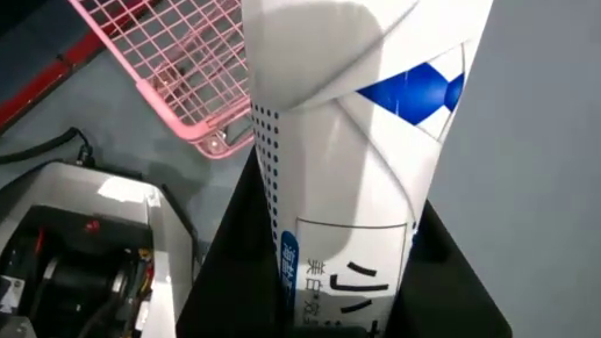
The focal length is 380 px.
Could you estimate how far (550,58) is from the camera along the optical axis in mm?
1306

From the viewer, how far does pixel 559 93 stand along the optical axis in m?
1.315

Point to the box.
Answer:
(349, 126)

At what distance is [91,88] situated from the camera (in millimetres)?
1029

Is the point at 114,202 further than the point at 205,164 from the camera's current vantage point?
No

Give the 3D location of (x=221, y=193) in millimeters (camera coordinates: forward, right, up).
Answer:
(1130, -238, -74)

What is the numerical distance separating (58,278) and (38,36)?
60.2cm

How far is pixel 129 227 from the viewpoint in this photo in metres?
0.831

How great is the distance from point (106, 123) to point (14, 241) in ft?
1.250

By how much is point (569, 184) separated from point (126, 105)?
147.2 cm

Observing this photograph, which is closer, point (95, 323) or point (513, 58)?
point (95, 323)

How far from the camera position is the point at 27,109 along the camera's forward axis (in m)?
0.994

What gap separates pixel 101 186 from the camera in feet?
2.688

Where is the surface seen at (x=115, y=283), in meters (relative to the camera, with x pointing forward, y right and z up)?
(0.860, -0.425, -0.265)

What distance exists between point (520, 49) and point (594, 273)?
0.857 metres

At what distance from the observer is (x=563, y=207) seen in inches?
53.01

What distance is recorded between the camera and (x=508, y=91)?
50.34 inches
